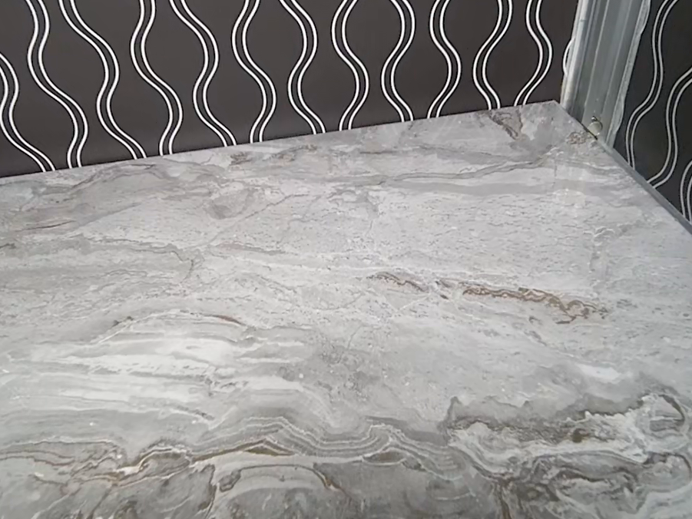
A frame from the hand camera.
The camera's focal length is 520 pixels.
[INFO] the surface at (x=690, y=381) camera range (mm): 228
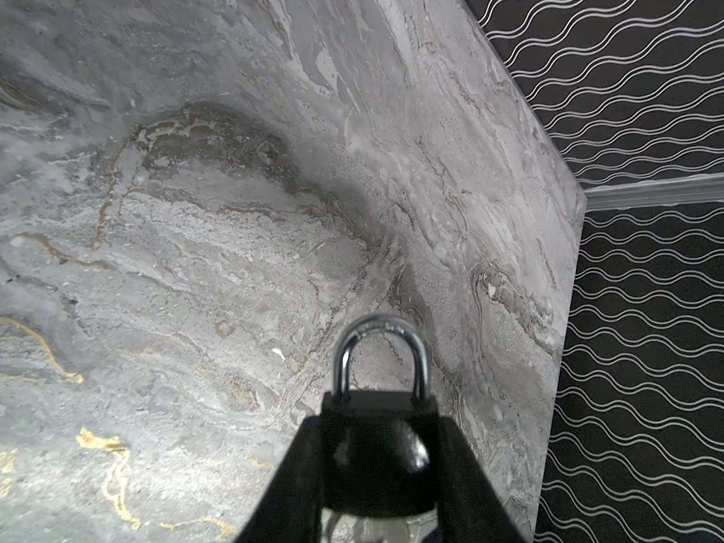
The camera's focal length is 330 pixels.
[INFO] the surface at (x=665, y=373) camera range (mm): 554
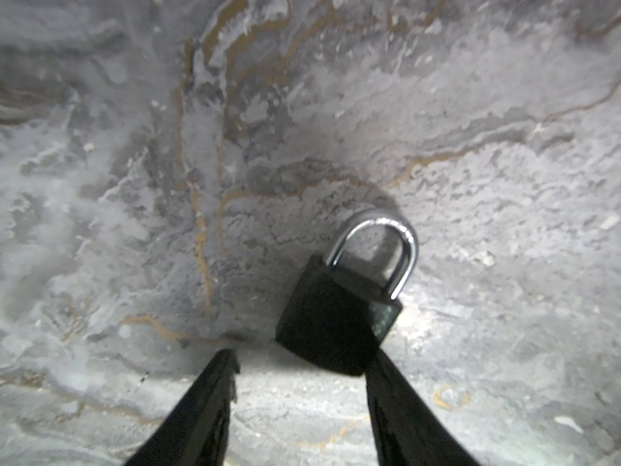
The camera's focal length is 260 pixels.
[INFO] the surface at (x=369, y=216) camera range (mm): 82
